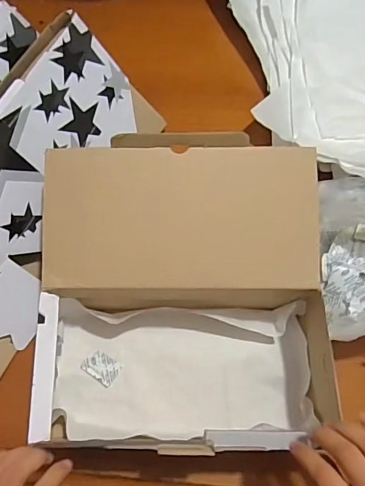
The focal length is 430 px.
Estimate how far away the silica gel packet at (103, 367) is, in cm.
49.7
